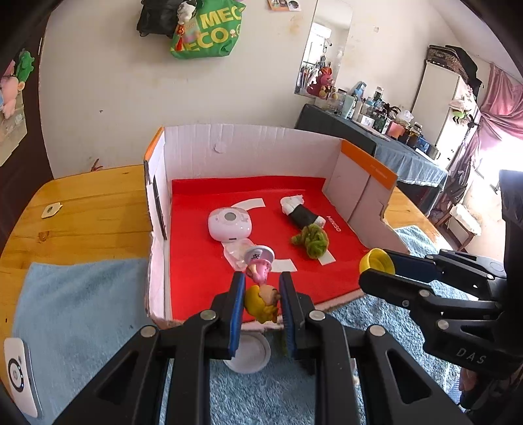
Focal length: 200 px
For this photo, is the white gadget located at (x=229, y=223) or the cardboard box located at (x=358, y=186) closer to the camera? the white gadget
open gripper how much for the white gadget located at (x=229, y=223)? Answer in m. ~0.049 m
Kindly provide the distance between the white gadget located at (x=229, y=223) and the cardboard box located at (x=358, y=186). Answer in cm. ~20.0 cm
